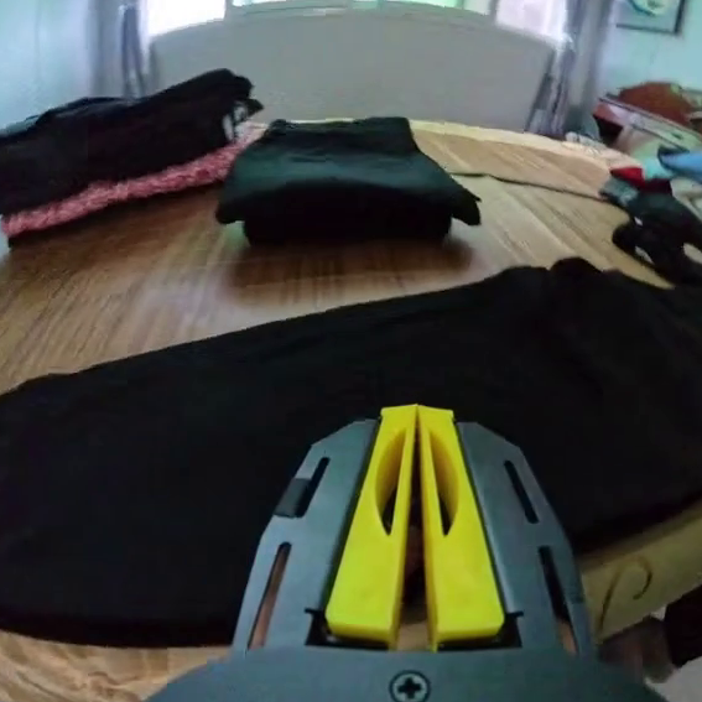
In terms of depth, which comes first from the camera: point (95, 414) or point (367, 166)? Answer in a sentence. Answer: In the depth comparison of point (95, 414) and point (367, 166), the closer one is point (95, 414).
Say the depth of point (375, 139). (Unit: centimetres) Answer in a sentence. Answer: Point (375, 139) has a depth from the camera of 75.4 cm.
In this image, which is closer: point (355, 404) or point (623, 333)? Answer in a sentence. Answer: Between point (355, 404) and point (623, 333), the one that comes first in depth is point (355, 404).
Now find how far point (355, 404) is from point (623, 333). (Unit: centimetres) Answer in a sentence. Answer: The distance separating point (623, 333) and point (355, 404) is roughly 38.0 cm.
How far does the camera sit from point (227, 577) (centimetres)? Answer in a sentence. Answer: The photo places point (227, 577) at a depth of 22.1 cm.
